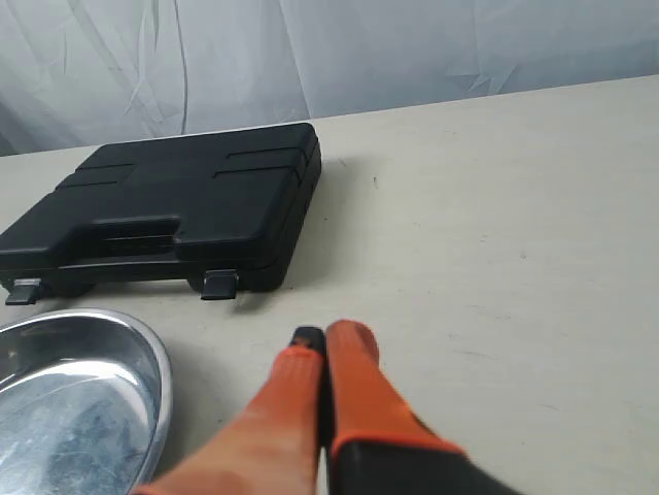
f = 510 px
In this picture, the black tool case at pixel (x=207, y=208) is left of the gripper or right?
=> left
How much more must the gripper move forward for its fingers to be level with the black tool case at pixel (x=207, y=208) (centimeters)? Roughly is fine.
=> 31
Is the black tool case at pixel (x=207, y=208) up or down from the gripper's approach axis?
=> down
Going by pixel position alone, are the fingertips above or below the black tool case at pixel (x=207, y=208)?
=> below
